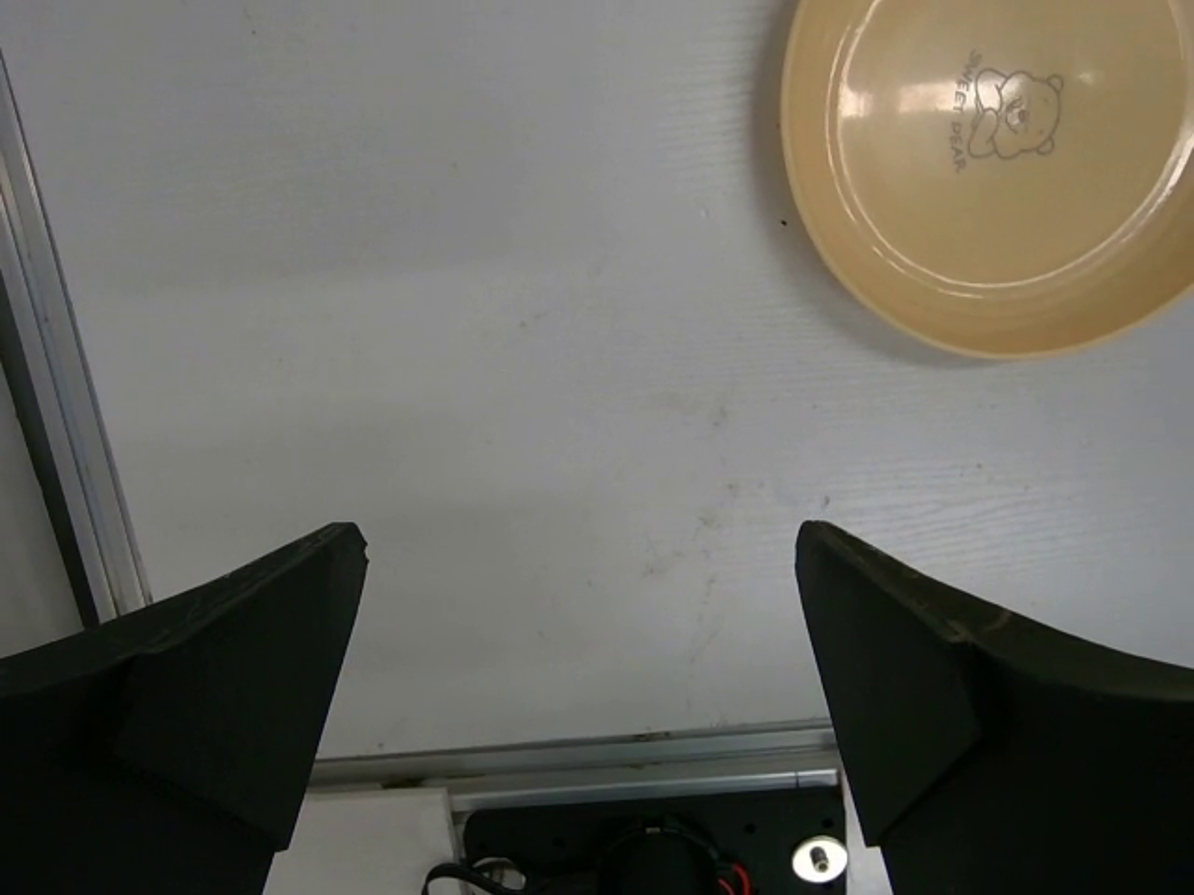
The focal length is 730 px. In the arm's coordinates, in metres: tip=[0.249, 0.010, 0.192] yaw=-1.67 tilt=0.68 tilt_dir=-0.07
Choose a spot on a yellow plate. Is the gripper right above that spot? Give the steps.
Yellow plate: pixel (989, 150)
Where the gripper would land: (598, 410)
Error right in the image: about 0.157 m
Error up in the image: about 0.107 m
Image right, in the arm's axes = (cos(yaw), sin(yaw)) = (cos(-1.67), sin(-1.67)) = (-0.099, -0.995)
Image up, in the arm's axes = (-sin(yaw), cos(yaw)) = (0.995, -0.099)
Move = error right * image right + error up * image up = 0.157 * (-0.099, -0.995) + 0.107 * (0.995, -0.099) = (0.091, -0.167) m
Target = tip + move = (0.249, 0.010) + (0.091, -0.167) = (0.340, -0.157) m
Length of the move = sqrt(0.091^2 + (-0.167)^2) = 0.190 m
Lined up (within 0.02 m)? 0.190 >= 0.02, so no
